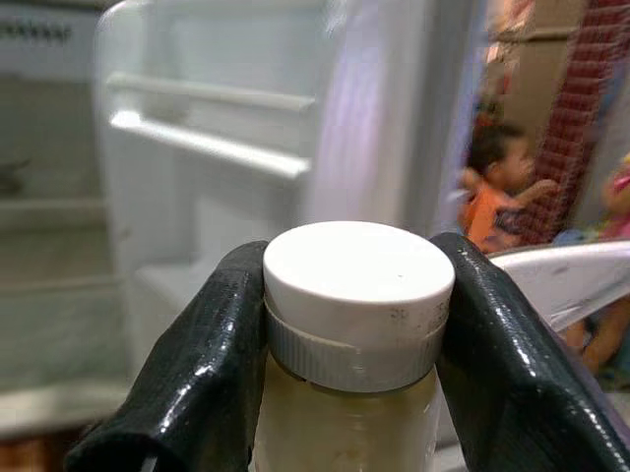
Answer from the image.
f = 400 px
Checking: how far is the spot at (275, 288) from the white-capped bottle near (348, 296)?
14 mm
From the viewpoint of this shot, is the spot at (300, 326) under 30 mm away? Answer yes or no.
No
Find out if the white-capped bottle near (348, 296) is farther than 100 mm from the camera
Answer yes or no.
No
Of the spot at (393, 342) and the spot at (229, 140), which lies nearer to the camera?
The spot at (393, 342)
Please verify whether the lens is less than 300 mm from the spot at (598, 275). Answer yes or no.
No
